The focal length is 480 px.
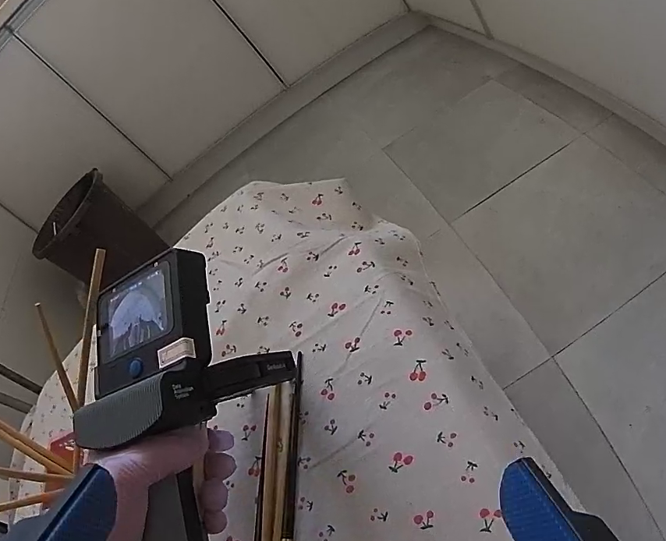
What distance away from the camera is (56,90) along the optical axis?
3.321 ft

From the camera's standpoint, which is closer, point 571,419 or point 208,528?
point 208,528

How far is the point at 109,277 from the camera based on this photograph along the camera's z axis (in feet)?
3.539

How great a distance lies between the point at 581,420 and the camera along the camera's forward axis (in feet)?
1.570

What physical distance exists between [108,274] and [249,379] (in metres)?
0.939

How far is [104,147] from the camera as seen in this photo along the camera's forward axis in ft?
3.787

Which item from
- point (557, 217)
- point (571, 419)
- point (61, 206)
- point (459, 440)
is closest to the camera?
point (459, 440)

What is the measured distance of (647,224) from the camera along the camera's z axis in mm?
570

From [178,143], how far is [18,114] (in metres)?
0.453

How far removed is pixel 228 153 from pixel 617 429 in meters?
1.160

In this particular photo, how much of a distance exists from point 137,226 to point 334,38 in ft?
2.316

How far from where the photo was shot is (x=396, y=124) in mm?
1021

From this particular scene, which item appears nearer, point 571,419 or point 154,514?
point 154,514

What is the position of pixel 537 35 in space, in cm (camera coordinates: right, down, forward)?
(35.5, -41.8, 71.1)

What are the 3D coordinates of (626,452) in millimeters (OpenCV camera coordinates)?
(327, 187, 428)

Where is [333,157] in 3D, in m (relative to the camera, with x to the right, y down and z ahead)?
(0.002, -0.256, 1.071)

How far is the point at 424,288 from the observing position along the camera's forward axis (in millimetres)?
423

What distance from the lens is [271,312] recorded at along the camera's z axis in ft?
1.481

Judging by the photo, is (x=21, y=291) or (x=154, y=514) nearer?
(x=154, y=514)

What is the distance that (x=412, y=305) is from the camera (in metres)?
0.383

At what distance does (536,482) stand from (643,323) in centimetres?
52.8

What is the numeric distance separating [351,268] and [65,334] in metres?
0.968

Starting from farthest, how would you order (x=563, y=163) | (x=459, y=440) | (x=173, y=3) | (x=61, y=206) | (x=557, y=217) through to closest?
(x=61, y=206)
(x=173, y=3)
(x=563, y=163)
(x=557, y=217)
(x=459, y=440)
